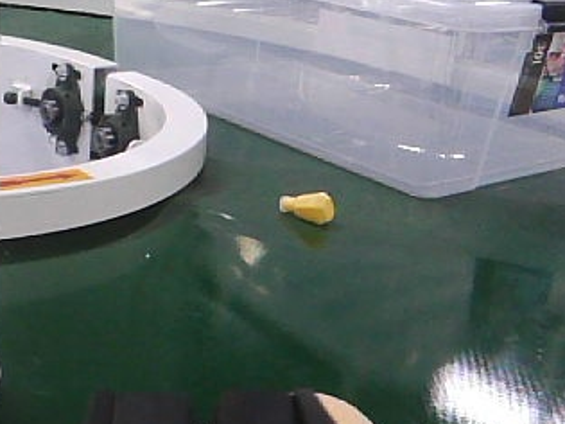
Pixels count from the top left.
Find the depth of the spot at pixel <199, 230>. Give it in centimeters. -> 67.2
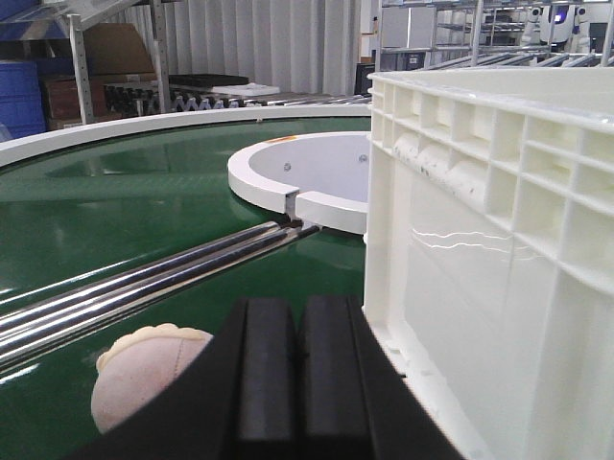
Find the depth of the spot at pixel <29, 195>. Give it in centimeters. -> 84.0
